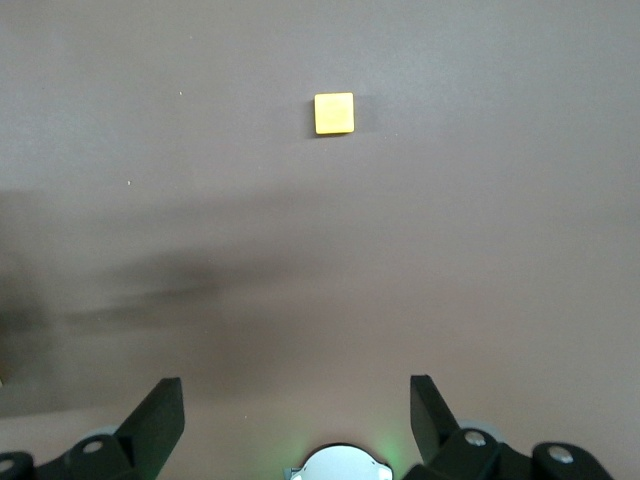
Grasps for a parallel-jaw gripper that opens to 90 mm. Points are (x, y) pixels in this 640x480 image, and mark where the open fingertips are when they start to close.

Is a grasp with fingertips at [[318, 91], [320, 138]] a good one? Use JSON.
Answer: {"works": true}

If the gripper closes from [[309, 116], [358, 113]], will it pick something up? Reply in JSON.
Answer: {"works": true}

